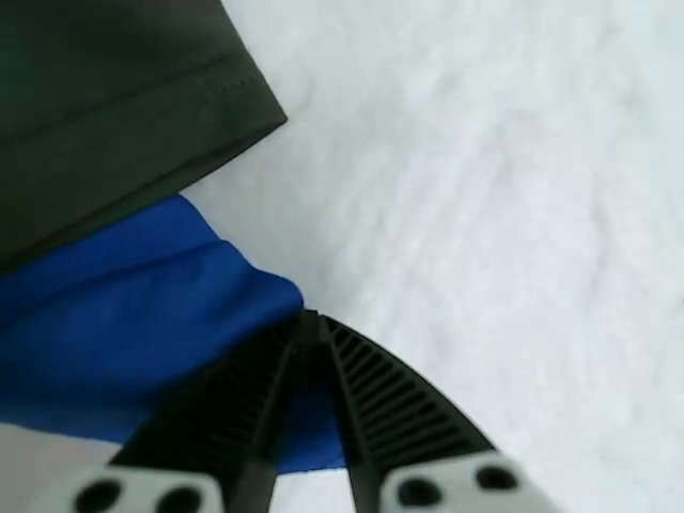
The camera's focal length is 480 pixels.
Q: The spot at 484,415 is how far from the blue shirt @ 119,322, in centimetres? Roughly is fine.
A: approximately 10 centimetres
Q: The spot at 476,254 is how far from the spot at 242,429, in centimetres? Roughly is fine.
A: approximately 7 centimetres
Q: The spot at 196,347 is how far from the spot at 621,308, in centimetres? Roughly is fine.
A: approximately 11 centimetres
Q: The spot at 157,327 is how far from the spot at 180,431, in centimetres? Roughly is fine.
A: approximately 3 centimetres
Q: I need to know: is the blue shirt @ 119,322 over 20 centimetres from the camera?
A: no
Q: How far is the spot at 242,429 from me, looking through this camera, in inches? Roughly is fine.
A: approximately 3 inches
